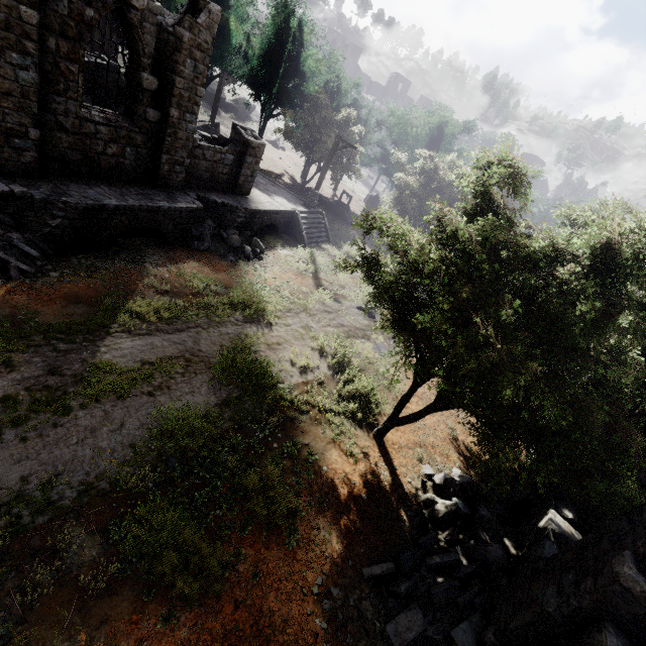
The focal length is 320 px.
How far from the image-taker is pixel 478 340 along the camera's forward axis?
16.0ft

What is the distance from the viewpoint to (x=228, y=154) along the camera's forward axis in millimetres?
15531

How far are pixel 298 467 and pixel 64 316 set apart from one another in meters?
6.74

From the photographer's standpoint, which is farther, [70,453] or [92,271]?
[92,271]

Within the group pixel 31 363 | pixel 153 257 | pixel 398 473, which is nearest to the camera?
pixel 31 363

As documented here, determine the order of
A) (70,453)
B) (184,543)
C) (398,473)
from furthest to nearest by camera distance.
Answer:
1. (398,473)
2. (70,453)
3. (184,543)

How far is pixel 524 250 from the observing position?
19.6 ft

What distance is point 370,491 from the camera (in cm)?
785

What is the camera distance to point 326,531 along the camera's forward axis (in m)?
6.57

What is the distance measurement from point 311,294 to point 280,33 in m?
26.8

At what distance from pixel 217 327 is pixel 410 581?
8005 mm

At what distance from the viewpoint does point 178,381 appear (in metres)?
7.75

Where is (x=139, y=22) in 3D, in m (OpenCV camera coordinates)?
(-5.54, -9.08, 9.77)

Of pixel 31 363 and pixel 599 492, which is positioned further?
pixel 31 363

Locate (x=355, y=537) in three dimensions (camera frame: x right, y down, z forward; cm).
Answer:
(69, 449, 675)

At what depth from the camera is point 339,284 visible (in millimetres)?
18453

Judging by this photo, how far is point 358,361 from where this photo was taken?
12.1 meters

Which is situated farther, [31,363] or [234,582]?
[31,363]

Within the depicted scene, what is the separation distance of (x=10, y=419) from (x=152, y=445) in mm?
2304

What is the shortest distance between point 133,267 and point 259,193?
11.2 meters

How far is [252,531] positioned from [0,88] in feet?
38.9

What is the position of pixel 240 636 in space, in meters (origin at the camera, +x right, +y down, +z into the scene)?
(-1.20, 4.57, 4.71)

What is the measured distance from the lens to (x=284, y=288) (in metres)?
14.8
